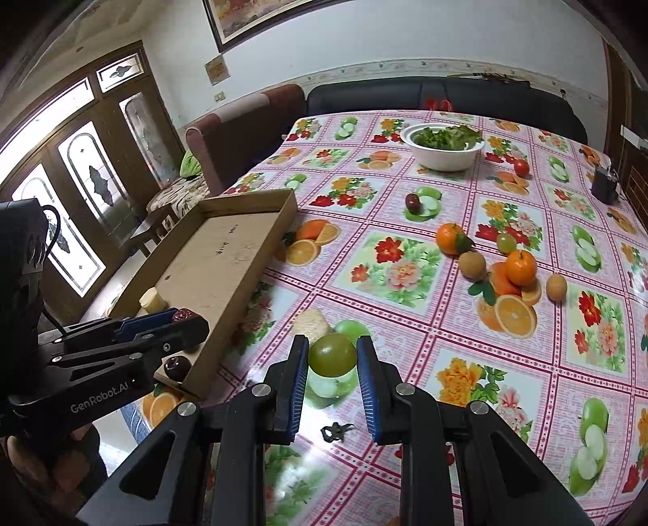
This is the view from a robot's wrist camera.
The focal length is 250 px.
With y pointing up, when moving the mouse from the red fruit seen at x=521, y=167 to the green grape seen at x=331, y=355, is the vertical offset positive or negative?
Negative
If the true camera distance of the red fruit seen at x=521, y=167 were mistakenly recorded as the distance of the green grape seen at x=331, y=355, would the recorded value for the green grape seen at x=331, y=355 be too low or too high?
Too high
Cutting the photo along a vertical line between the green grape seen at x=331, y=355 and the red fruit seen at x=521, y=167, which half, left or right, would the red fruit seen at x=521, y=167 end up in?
Right
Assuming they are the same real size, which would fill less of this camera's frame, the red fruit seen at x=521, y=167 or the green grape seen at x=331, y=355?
The red fruit
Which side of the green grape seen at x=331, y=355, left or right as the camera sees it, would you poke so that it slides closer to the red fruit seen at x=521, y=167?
Left
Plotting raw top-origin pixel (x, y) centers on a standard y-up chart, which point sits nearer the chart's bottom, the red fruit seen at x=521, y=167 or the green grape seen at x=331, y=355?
The red fruit
